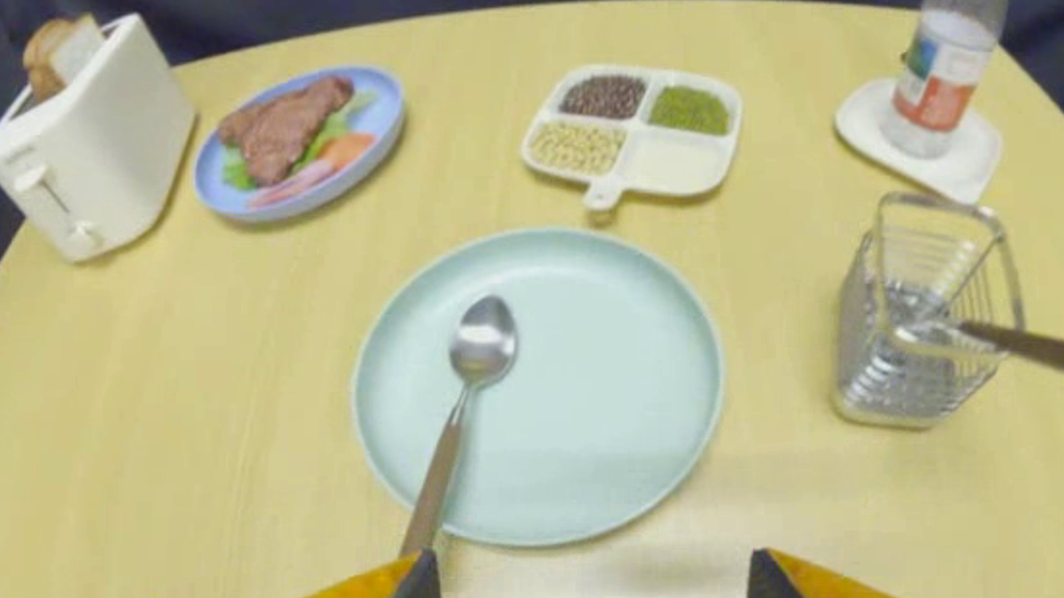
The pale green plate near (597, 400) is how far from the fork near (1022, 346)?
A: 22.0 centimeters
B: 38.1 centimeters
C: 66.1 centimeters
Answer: A
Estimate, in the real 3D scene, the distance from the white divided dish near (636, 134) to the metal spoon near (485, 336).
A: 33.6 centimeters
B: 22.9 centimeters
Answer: B
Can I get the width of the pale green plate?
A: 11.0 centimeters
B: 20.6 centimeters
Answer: B
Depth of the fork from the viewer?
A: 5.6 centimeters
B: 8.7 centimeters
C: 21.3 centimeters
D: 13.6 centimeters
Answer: C
